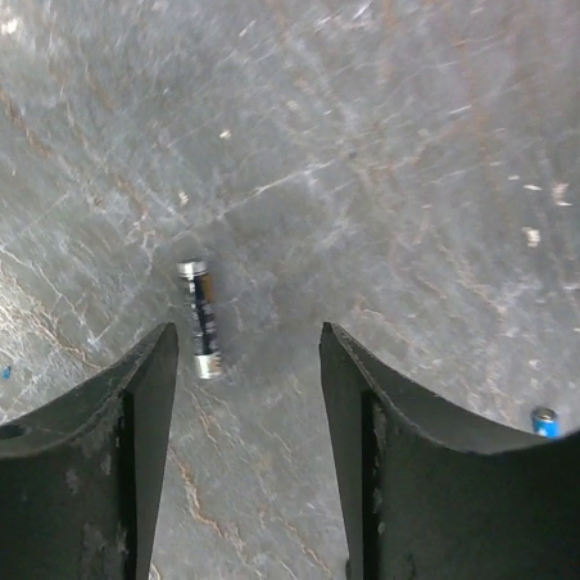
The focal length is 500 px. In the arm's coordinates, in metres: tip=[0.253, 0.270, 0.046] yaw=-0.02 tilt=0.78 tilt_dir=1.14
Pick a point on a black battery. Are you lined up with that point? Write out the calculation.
Black battery: at (195, 275)
Spot straight below the gripper: (213, 309)
Offset right in the image ≈ -0.007 m
Offset up in the image ≈ 0.013 m
Image right, in the arm's axes = (cos(yaw), sin(yaw)) = (cos(-0.02), sin(-0.02)) = (1.000, -0.020)
Image up, in the arm's axes = (-sin(yaw), cos(yaw)) = (0.020, 1.000)
Move = offset right × image right + offset up × image up = -0.007 × (1.000, -0.020) + 0.013 × (0.020, 1.000) = (-0.007, 0.013) m
Goal = tip + move = (0.253, 0.270) + (-0.007, 0.013) = (0.246, 0.283) m
Distance to move = √((-0.007)² + 0.013²) = 0.015 m
Lined up (within 0.02 m)? 0.015 < 0.02, so yes
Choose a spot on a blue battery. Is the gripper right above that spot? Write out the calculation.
Blue battery: at (545, 420)
Spot straight below the gripper: (213, 309)
Offset right in the image ≈ 0.172 m
Offset up in the image ≈ -0.075 m
Image right, in the arm's axes = (cos(yaw), sin(yaw)) = (cos(-0.02), sin(-0.02)) = (1.000, -0.020)
Image up, in the arm's axes = (-sin(yaw), cos(yaw)) = (0.020, 1.000)
Move = offset right × image right + offset up × image up = 0.172 × (1.000, -0.020) + (-0.075) × (0.020, 1.000) = (0.170, -0.078) m
Goal = tip + move = (0.253, 0.270) + (0.170, -0.078) = (0.423, 0.192) m
Distance to move = √(0.170² + (-0.078)²) = 0.187 m
Lined up (within 0.02 m)? 0.187 ≥ 0.02, so no
